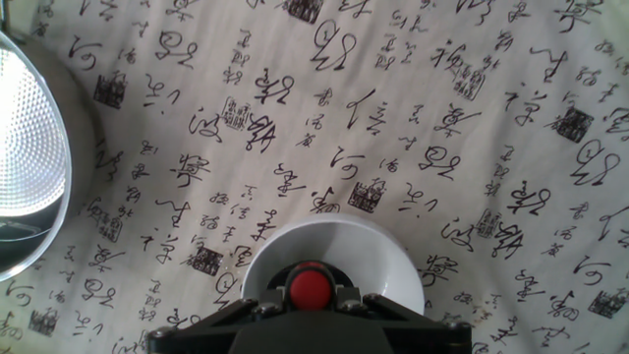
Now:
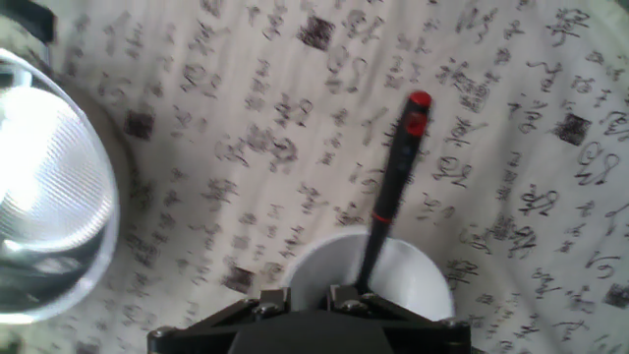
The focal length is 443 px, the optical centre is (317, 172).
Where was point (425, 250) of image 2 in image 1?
[403, 242]
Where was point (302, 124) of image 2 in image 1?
[282, 101]
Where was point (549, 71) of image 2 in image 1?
[553, 59]
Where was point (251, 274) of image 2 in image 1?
[218, 256]
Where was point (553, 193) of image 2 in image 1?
[546, 191]
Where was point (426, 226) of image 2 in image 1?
[407, 218]
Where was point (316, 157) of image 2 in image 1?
[296, 138]
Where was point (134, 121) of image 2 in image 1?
[104, 88]
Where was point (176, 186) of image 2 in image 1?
[145, 159]
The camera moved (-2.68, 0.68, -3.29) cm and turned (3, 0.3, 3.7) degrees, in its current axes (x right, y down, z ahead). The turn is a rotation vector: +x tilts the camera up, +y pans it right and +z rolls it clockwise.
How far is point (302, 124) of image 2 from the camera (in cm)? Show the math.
Match in image 1: (282, 101)
Lens distortion: small
Without the rotation = (282, 101) rotated by (-3, -0.3, -3.7) degrees = (276, 127)
Disparity in x = 276 - 302 = -26 px
Pixels from centre = 276 - 317 = -41 px
Depth = (focal length * move right - pixels from centre * move ahead) / disparity = (443 * (-2.68) - (-41) * (-3.29)) / (-26) = (-1187.24 - 134.89) / (-26) = -1322.13 / (-26) = 50.9 cm
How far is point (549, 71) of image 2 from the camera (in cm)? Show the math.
Match in image 1: (553, 59)
Lens distortion: small
Without the rotation = (553, 59) rotated by (-3, -0.3, -3.7) degrees = (540, 69)
Disparity in x = 540 - 549 = -9 px, too small to triangulate
Depth ≈ 49.2 cm
